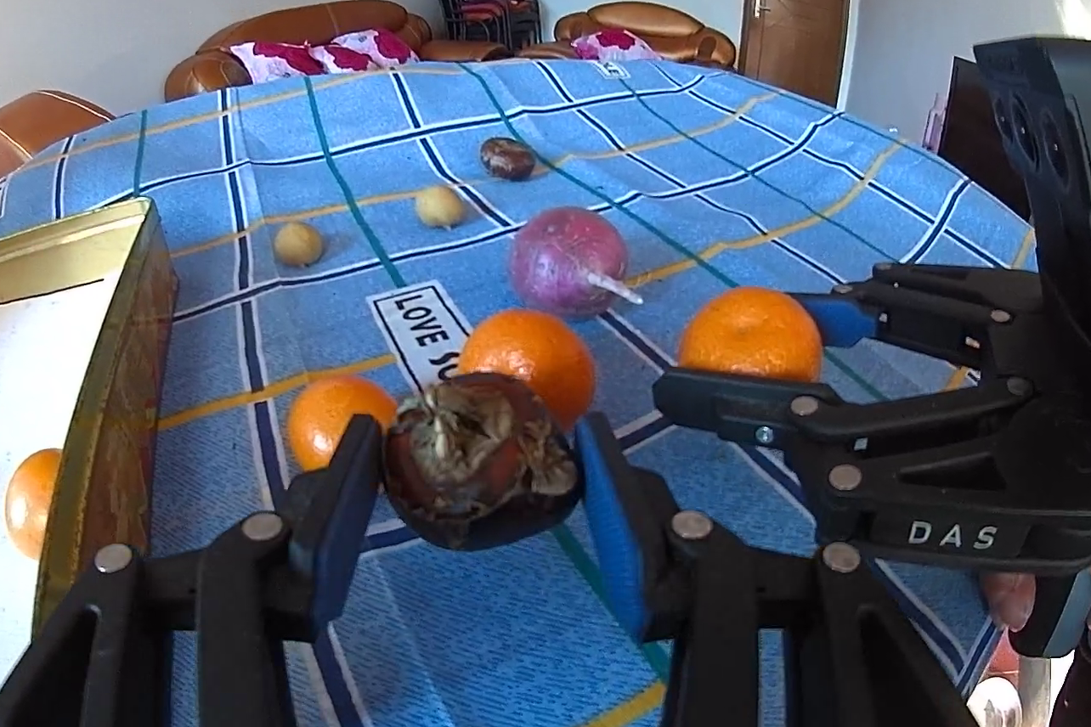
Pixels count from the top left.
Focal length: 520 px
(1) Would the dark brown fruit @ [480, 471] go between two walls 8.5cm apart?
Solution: yes
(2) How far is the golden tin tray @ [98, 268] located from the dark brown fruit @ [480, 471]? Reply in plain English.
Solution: From the golden tin tray @ [98, 268] to the dark brown fruit @ [480, 471] it is 278mm.
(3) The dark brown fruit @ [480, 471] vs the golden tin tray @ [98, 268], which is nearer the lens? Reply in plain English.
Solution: Checking the dark brown fruit @ [480, 471] against the golden tin tray @ [98, 268], the one with less depth is the dark brown fruit.
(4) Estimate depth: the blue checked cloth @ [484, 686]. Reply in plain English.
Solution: From where the picture was taken, the blue checked cloth @ [484, 686] is about 104mm away.
